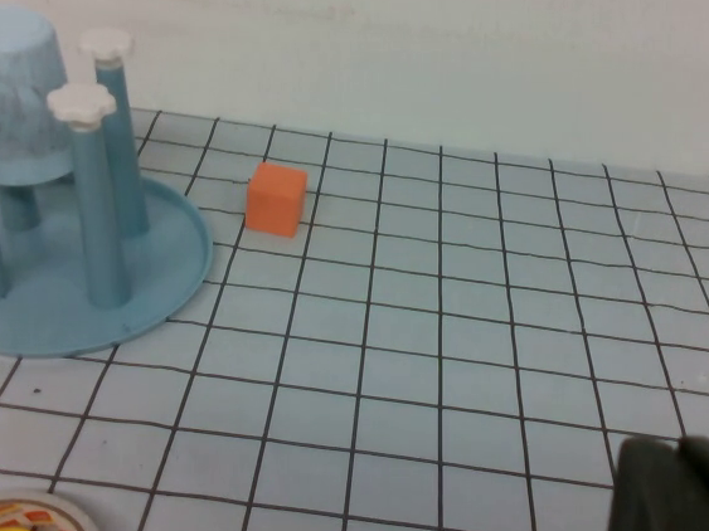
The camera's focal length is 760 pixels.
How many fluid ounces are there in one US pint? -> There are 16 US fluid ounces in one US pint.
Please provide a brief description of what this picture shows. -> The picture shows a pale surface marked with dark lines, on which a small orange block stands near a round blue rack with upright posts, while part of a patterned round object and a dark gripper appear at the lower edges.
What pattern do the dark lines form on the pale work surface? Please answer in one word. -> Grid
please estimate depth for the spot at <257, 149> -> 59 centimetres.
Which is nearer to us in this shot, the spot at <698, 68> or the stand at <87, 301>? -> The stand at <87, 301>.
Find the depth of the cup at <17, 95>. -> 39 centimetres.
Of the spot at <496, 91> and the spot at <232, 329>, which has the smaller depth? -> The spot at <232, 329>.
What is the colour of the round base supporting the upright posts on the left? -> Muted blue
